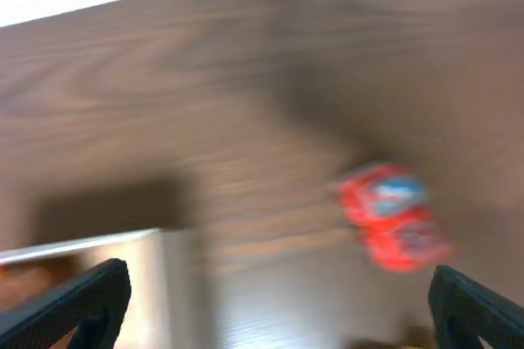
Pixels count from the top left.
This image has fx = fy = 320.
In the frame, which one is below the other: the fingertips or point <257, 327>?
In the frame, point <257, 327> is below the fingertips.
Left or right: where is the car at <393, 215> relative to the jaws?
The answer is right.
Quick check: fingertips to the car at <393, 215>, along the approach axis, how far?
6.5 in more.
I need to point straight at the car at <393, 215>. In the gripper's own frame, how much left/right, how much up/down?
It's 4.1 in to the right and 3.0 in down in the gripper's frame.
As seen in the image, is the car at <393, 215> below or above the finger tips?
In the image, the car at <393, 215> is above the finger tips.
